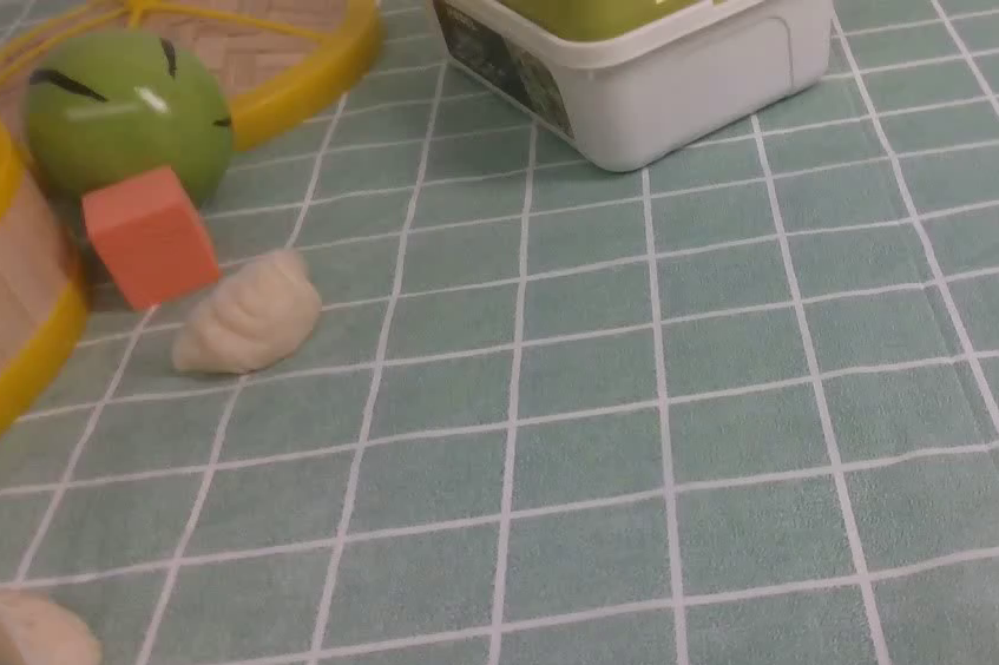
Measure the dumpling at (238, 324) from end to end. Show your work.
Physical size ≈ 5.6 cm
Edges: (172, 360), (312, 285)
Size in pixels = √((312 − 172)² + (360 − 285)²) = 159 px
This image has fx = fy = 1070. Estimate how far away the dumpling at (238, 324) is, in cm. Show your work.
Depth = focal length × physical size ÷ size in pixels = 1070 × 5.6 ÷ 159 = 37.7 cm
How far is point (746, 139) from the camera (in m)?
0.446
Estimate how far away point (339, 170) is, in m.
0.481
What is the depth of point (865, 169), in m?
0.415
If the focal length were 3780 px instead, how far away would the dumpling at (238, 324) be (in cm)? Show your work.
Depth = focal length × physical size ÷ size in pixels = 3780 × 5.6 ÷ 159 = 133.1 cm
